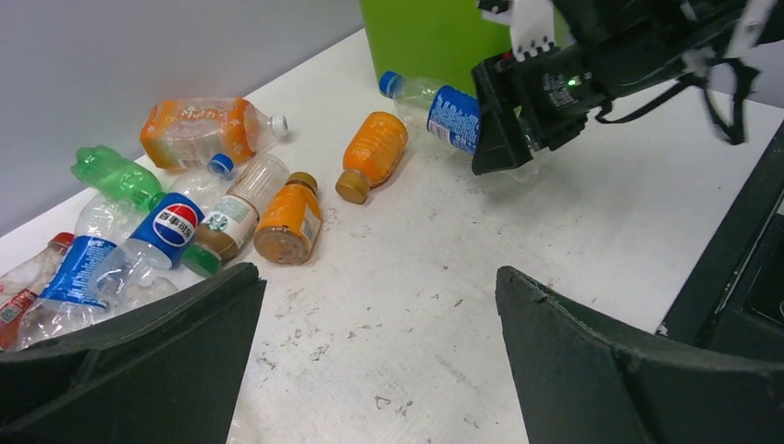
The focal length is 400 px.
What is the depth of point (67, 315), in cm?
42.0
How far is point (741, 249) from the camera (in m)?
0.409
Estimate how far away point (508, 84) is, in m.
0.356
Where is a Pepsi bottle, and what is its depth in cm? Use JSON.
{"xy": [151, 250], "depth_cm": 44.4}
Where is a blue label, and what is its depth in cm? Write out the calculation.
Location: (453, 117)
Edges: (446, 143), (468, 95)
Size in pixels = sqrt((468 - 446)^2 + (143 - 95)^2) = 53 px
Actual size: about 5.6 cm
Depth = focal length * actual size / size in pixels = 400 * 5.6 / 53 = 42.3 cm
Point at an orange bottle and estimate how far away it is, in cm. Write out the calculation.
Location: (373, 152)
Edges: (345, 200), (395, 117)
Size in pixels = sqrt((395 - 345)^2 + (200 - 117)^2) = 97 px
Actual size: about 12.4 cm
Depth = focal length * actual size / size in pixels = 400 * 12.4 / 97 = 51.1 cm
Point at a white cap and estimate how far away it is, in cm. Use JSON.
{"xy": [278, 124], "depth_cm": 58.4}
